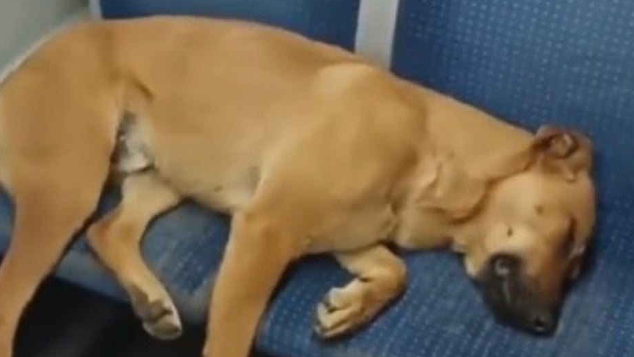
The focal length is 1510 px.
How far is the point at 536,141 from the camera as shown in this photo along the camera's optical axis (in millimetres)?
1718

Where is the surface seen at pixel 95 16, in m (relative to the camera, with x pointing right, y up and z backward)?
(-0.31, 0.22, -2.08)

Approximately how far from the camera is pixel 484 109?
1.86 meters

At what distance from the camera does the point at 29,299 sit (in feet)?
5.54

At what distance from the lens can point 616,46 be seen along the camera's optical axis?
1757 mm

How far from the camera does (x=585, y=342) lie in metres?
1.65

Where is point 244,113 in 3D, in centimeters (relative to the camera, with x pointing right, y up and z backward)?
(-8, 8, -176)

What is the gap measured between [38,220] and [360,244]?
1.19 ft

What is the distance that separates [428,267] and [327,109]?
0.71 feet

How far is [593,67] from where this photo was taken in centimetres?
178

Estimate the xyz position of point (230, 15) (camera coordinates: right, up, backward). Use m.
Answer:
(-0.11, 0.21, -1.96)

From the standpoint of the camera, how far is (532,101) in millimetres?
1833

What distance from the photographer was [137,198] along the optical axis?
1.78 meters

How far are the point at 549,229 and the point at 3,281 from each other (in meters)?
0.61

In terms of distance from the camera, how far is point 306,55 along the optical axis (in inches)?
70.8

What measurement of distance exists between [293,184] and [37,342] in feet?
1.38

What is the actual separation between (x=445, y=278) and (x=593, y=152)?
9.6 inches

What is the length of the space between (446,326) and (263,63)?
0.39 m
